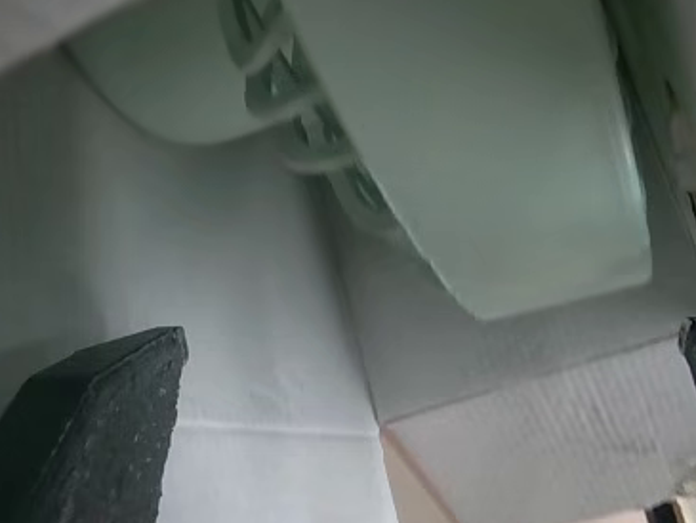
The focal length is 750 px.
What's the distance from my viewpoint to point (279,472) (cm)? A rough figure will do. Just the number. 15
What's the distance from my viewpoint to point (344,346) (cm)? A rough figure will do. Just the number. 21
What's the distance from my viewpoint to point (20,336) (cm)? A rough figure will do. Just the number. 10
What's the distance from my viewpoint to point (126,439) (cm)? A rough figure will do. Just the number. 8
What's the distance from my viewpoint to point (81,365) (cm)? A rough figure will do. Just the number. 8
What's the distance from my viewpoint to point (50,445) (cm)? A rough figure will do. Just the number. 7
